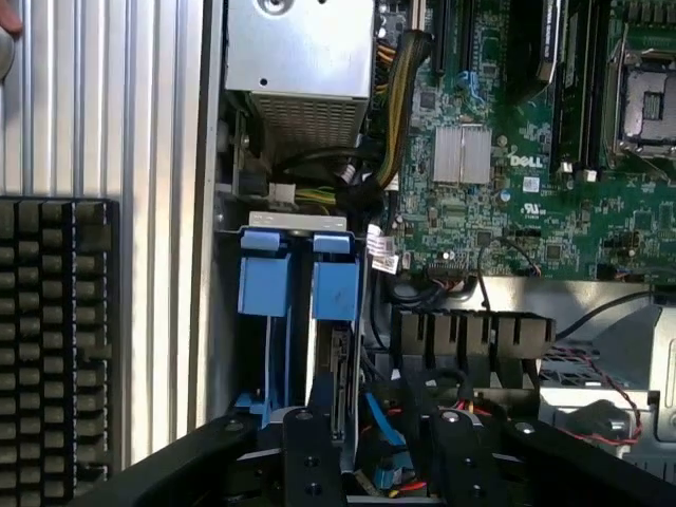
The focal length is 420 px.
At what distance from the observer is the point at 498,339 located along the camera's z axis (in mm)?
261

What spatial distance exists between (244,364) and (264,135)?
0.13 meters

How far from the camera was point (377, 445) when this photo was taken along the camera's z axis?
0.771 feet

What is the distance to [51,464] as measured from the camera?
0.31m

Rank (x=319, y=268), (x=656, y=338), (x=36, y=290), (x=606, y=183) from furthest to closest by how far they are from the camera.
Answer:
(x=606, y=183)
(x=36, y=290)
(x=656, y=338)
(x=319, y=268)

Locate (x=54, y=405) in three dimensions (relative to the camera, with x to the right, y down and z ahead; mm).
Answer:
(-217, 112, 314)

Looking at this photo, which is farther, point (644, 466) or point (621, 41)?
point (621, 41)

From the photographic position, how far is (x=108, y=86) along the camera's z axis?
339 mm

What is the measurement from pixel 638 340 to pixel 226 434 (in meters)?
0.28

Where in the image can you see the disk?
[336,316]

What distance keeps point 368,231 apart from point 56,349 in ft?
0.84

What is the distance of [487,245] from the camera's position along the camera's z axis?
12.86 inches

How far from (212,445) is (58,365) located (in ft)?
0.95

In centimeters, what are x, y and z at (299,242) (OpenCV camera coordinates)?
(-1.9, -0.8, 21.1)

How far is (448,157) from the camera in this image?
1.049 ft

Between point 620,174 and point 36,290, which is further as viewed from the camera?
point 620,174

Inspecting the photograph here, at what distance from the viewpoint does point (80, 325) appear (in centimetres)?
31.4

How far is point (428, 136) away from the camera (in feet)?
1.08
